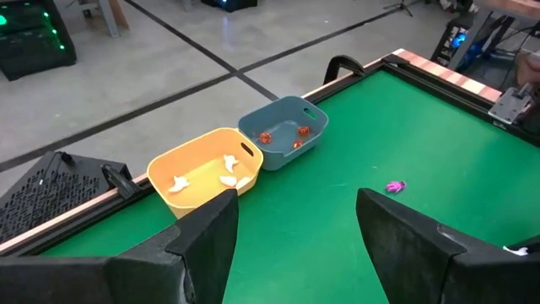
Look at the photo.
Before grasping the small orange pumpkin-like trinket at pixel [265, 138], does the gripper need to go left?
=> Yes
How far would the fingers have to move in a straight line to touch the pale orange tray at pixel [194, 161]? No need to be exact. Say it as you would aloud.
=> Thirty-six centimetres
remaining fingertip advance to the small orange pumpkin-like trinket at pixel [265, 138]? No need to be exact. Say it as you would aloud.
=> Forty centimetres
